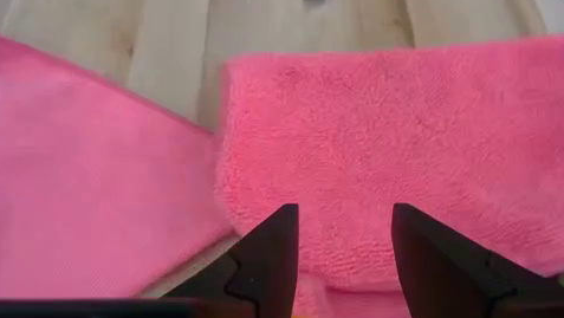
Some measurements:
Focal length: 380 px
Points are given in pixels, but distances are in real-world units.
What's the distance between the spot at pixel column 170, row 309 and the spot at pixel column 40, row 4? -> Approx. 0.309 meters
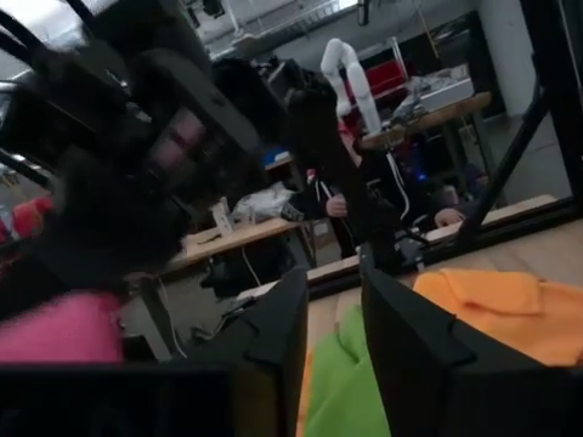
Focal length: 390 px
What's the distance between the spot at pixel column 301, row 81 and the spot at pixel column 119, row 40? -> Approx. 0.308 meters
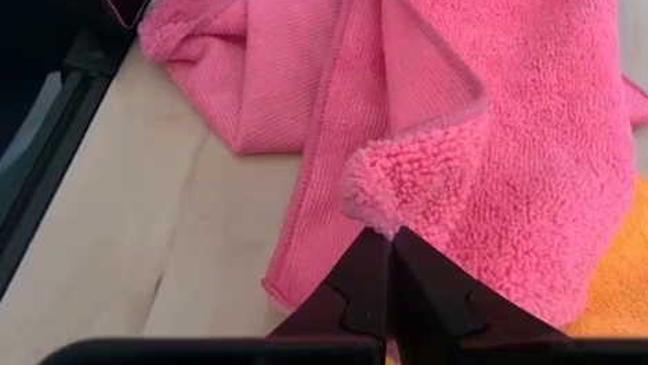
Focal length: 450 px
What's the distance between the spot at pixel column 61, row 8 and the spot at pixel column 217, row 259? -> Approx. 0.136 meters
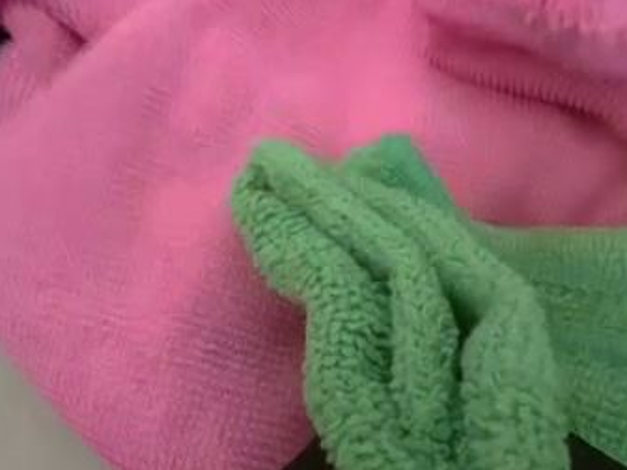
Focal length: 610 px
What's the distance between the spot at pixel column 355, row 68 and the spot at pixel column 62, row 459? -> Approx. 0.101 meters
